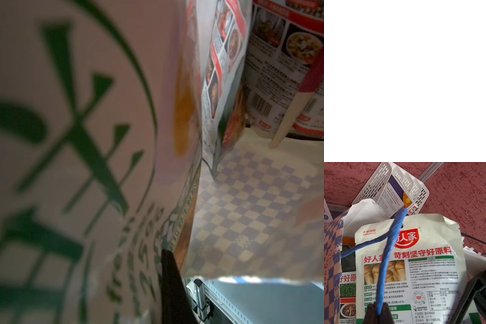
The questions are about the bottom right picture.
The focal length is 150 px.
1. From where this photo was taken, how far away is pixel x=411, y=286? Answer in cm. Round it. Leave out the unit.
24
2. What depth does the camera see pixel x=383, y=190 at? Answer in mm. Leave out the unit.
614
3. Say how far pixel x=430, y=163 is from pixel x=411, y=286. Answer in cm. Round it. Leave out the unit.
75
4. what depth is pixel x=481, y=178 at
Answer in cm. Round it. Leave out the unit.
74
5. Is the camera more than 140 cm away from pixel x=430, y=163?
no
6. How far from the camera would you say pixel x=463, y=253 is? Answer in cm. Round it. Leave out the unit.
25
